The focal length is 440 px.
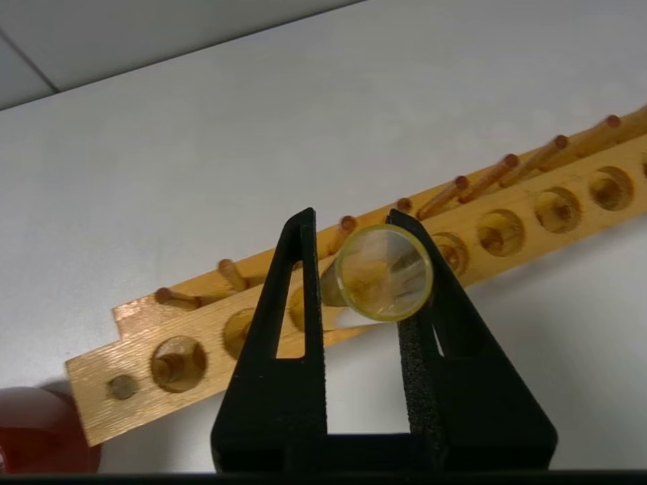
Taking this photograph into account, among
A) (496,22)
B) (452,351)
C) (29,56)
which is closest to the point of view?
(452,351)

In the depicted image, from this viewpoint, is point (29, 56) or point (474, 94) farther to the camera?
point (474, 94)

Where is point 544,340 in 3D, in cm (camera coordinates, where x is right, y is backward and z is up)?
(13.7, -27.0, -6.1)

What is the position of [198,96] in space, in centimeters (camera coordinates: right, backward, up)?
(-8.5, -29.3, 9.9)

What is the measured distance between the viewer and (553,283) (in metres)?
0.28

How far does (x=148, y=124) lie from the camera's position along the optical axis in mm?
286

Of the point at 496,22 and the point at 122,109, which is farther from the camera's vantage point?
the point at 496,22

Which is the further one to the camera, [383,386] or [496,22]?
[496,22]

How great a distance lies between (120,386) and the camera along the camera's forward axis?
0.547 ft

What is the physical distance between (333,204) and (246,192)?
0.06 meters

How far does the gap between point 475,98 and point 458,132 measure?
0.03 m

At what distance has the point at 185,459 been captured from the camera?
241mm

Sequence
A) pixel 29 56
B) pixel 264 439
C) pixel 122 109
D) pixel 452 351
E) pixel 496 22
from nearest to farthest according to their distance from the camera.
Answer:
1. pixel 264 439
2. pixel 452 351
3. pixel 29 56
4. pixel 122 109
5. pixel 496 22

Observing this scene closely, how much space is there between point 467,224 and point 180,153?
188 millimetres

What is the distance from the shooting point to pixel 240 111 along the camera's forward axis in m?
0.29

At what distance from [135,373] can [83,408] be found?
0.90 inches

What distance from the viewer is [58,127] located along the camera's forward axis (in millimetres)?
282

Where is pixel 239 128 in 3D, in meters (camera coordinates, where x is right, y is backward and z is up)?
(-0.056, -0.289, 0.076)

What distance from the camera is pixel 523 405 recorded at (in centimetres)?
7.1

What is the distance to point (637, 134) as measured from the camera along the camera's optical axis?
23.2cm

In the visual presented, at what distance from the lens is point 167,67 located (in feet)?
0.97

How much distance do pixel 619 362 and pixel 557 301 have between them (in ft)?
0.17

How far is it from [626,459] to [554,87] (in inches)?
9.65
